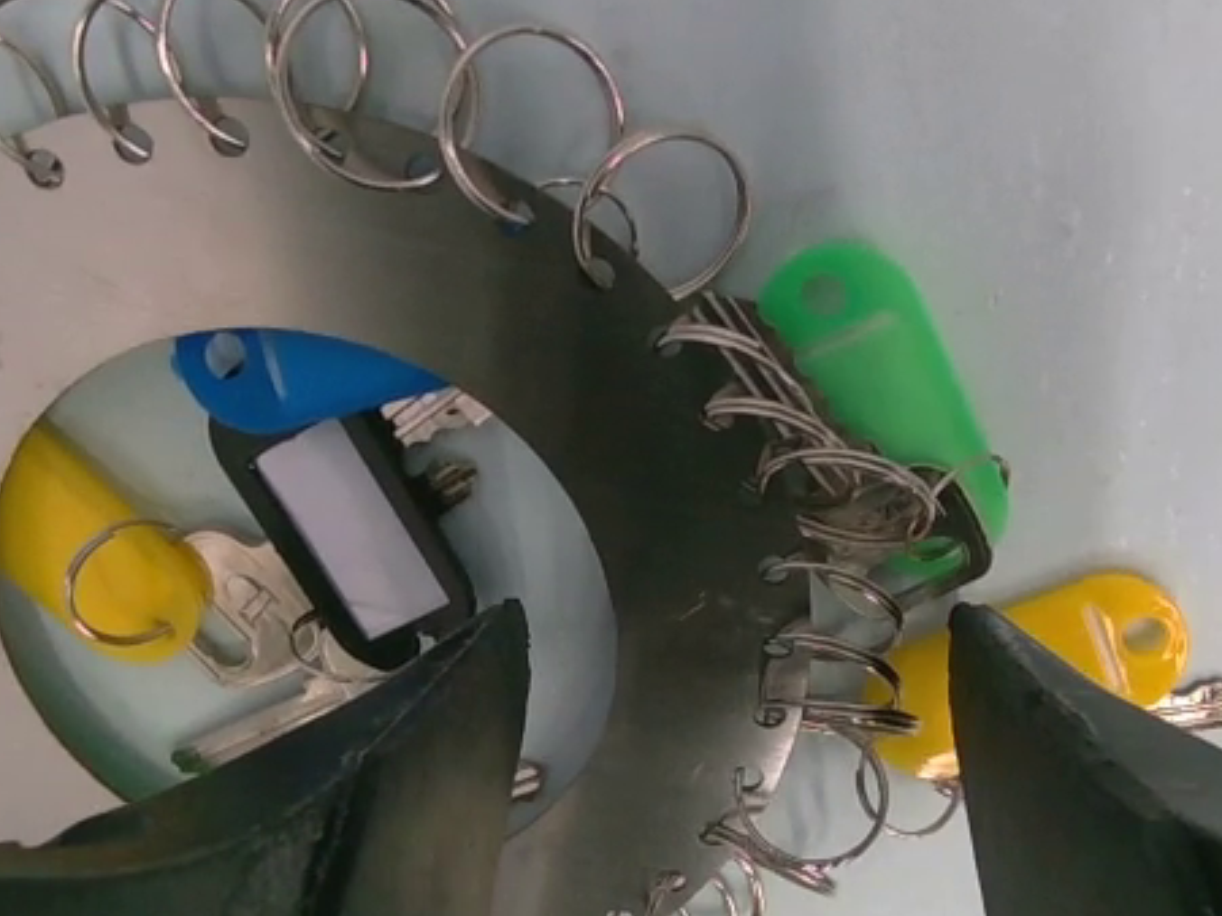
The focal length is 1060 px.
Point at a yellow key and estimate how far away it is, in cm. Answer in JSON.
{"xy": [144, 586], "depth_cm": 14.7}
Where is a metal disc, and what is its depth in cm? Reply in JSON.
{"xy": [191, 239], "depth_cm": 13.0}
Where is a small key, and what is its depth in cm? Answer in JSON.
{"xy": [1215, 703], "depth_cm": 16.4}
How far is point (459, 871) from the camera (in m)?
0.116
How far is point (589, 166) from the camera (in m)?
0.132
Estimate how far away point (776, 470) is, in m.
0.140
